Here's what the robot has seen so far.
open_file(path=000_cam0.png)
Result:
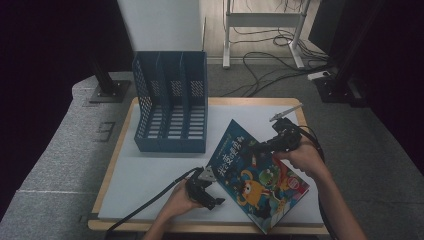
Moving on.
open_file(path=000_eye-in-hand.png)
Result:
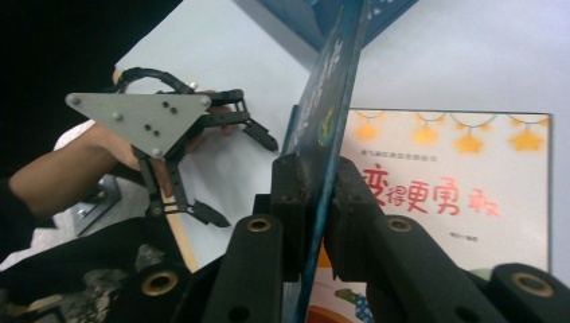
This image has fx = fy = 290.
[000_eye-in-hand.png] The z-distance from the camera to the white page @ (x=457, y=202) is twenty-four centimetres.
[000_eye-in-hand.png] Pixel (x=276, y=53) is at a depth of thirty-seven centimetres.
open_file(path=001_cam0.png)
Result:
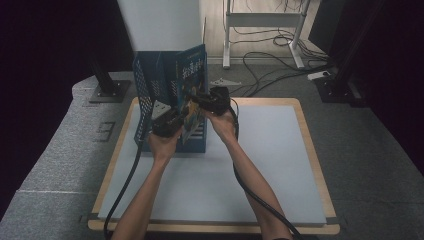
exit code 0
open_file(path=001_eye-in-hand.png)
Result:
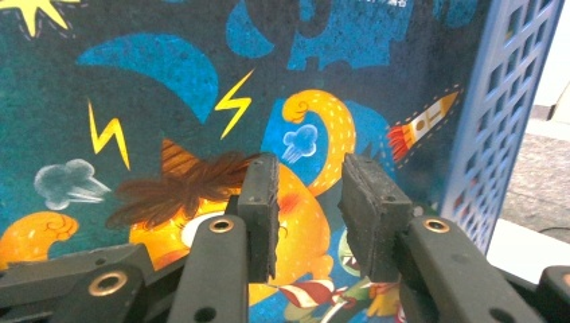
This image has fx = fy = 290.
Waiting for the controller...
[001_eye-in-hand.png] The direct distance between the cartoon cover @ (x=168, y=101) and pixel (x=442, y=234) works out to nine centimetres.
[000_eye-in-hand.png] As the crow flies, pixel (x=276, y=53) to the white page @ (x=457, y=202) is twenty-six centimetres.
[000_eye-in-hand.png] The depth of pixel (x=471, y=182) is twenty-four centimetres.
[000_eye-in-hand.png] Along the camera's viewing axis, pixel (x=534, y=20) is twenty-six centimetres out.
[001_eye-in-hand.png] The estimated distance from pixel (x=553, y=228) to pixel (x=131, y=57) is one hundred twenty-seven centimetres.
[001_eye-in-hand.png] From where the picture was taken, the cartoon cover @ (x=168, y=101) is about ten centimetres away.
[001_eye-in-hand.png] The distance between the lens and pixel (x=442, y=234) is seven centimetres.
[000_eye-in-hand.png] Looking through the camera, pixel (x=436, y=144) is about twenty-six centimetres away.
